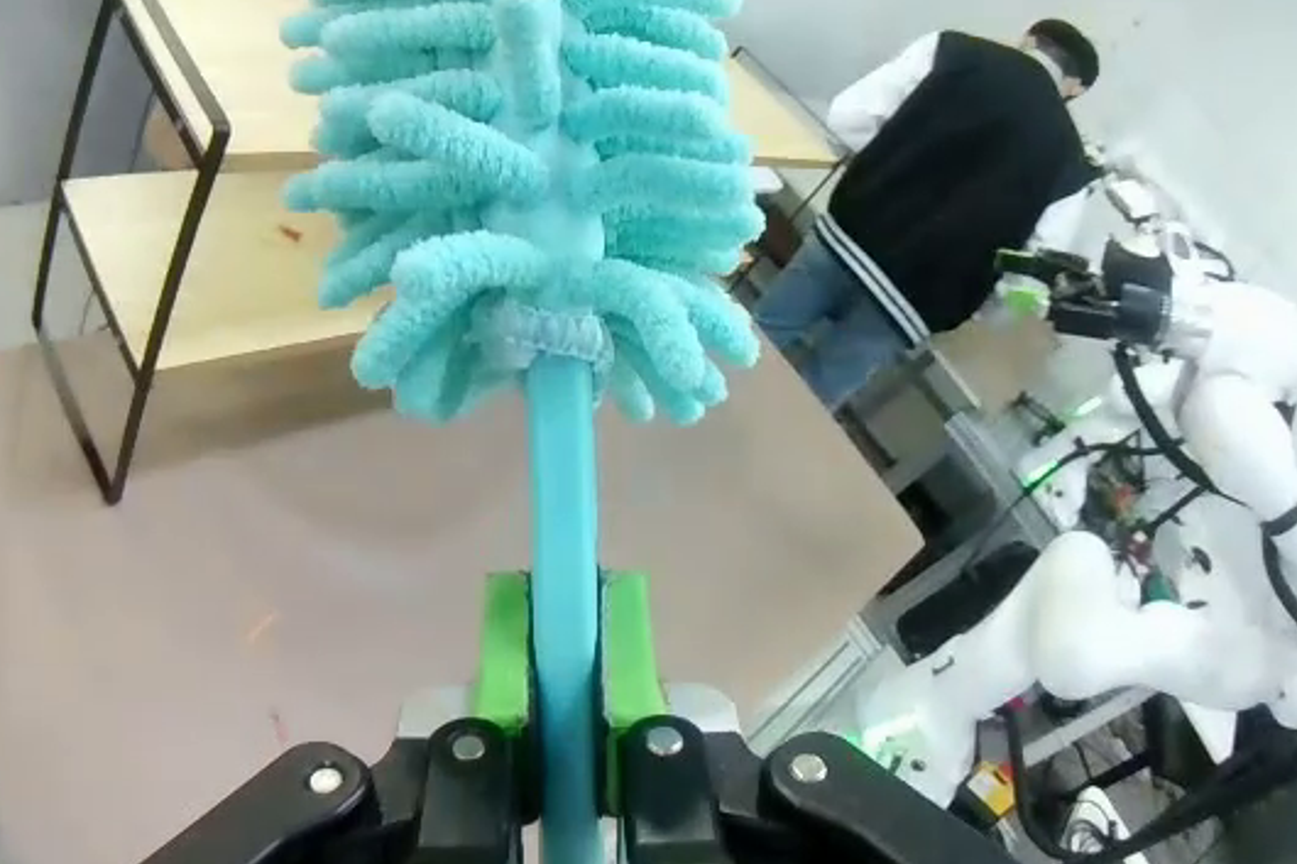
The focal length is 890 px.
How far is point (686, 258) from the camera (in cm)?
13.3
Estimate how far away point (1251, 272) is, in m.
2.585
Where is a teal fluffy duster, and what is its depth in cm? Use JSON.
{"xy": [534, 170], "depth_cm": 11.7}
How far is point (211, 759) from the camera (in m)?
0.568
